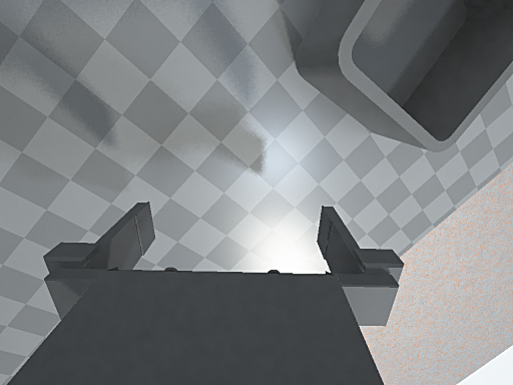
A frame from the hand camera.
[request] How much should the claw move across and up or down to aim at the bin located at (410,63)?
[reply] Right: 12.1 cm / up: 8.6 cm.
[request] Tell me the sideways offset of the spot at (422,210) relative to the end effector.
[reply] Right: 17.8 cm.
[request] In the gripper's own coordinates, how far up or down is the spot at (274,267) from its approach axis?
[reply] Down: 8.6 cm.
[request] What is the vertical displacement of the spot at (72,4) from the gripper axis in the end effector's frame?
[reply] Up: 10.8 cm.
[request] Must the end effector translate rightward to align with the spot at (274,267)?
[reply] Yes.
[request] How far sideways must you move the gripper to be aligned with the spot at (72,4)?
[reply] Left: 8.1 cm.
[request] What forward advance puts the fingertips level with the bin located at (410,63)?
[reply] 7.5 cm.
